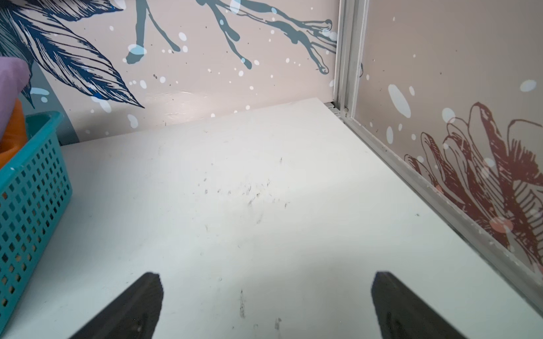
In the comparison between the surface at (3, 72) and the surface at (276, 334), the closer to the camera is the surface at (276, 334).
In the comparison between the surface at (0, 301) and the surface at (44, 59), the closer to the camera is the surface at (0, 301).
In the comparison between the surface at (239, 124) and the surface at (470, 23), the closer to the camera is the surface at (470, 23).
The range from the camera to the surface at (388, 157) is 0.40 meters.
